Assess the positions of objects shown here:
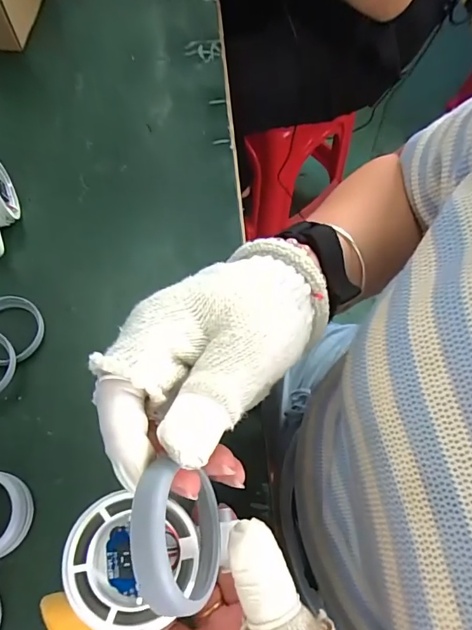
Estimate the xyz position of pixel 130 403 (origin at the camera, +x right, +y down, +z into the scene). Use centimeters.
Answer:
(-4.3, 3.7, 17.5)

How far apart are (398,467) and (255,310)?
0.101 meters

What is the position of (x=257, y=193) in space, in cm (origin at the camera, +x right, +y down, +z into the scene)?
(4.6, -26.6, 104.0)

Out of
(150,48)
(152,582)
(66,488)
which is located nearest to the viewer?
(152,582)

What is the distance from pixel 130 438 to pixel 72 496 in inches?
6.97

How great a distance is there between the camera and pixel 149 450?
0.556 feet

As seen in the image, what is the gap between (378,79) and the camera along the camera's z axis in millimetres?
861

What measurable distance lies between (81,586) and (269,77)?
84.2 cm

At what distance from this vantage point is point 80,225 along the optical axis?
1.445 ft

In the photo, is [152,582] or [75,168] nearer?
[152,582]

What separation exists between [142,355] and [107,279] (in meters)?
0.266

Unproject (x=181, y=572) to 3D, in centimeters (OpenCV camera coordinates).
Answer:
(-2.4, 11.1, 17.9)

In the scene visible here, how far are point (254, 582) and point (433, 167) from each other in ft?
0.855

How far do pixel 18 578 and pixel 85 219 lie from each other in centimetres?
31.5

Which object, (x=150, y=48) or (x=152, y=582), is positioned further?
(x=150, y=48)

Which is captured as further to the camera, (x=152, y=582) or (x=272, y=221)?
(x=272, y=221)

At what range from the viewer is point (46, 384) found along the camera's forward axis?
0.351m

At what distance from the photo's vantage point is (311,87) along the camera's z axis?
83.9cm

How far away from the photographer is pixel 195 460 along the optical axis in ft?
0.537

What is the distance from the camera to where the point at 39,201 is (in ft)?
1.412

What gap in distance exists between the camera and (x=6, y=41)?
0.512m

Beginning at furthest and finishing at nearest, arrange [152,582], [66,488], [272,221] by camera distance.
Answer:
[272,221] > [66,488] > [152,582]

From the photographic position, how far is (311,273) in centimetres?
22.9
